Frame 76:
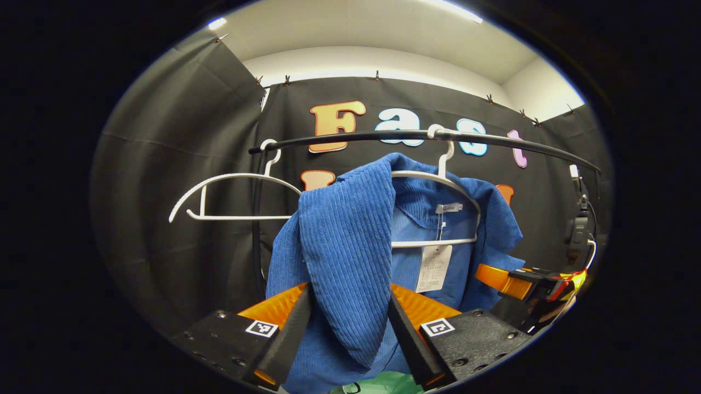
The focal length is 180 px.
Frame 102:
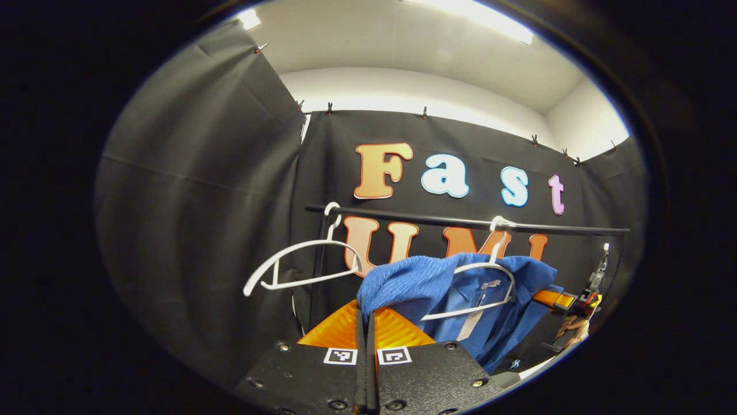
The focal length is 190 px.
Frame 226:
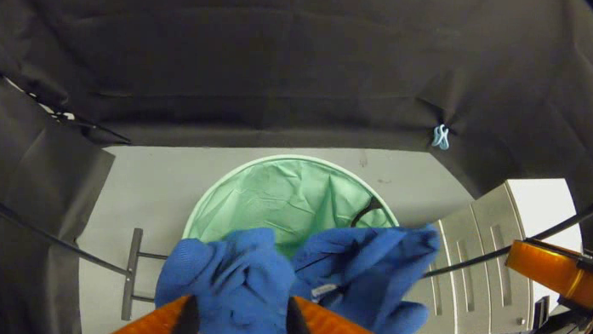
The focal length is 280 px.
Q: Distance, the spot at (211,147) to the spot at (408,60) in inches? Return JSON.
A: {"value_in": 29.5}
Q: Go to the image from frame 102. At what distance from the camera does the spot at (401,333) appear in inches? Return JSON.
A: {"value_in": 3.3}
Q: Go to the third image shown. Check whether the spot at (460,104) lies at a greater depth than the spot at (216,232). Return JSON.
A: {"value": true}
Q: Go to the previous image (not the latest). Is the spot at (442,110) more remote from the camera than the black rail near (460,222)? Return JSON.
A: {"value": true}
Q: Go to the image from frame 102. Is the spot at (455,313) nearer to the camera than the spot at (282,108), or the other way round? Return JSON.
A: {"value": "spot at (455,313)"}
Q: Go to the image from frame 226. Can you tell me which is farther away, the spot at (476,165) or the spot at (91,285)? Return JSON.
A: {"value": "spot at (476,165)"}
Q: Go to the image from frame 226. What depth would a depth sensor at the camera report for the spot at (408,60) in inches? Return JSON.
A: {"value_in": 29.4}
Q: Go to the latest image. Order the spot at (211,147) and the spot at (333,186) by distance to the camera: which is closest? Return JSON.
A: {"value": "spot at (333,186)"}
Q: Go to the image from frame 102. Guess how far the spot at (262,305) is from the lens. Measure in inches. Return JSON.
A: {"value_in": 23.5}
